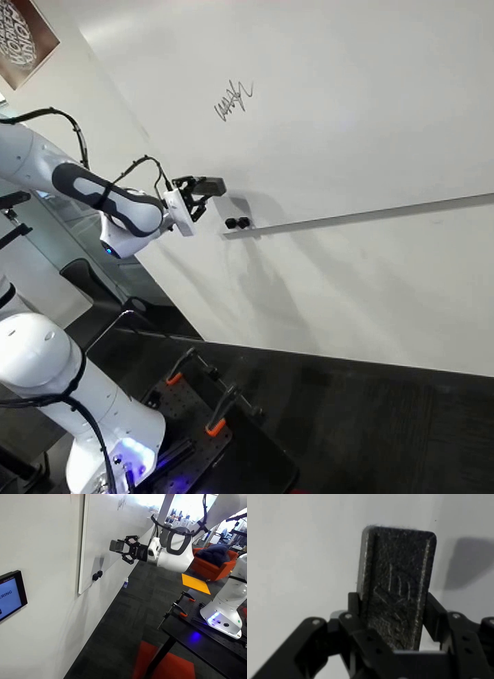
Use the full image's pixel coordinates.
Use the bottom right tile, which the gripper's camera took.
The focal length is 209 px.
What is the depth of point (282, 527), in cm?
22.3
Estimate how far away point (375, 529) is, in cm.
14.7
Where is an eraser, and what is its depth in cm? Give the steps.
Location: (398, 563)
Endpoints: (357, 584), (427, 592)
Apparent span = √((427 - 357)² + (592 - 584)²) = 70 px
Actual span ≈ 5.1 cm
Depth = focal length × actual span / apparent span = 209 × 5.1 / 70 = 15.2 cm
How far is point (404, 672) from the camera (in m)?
0.073
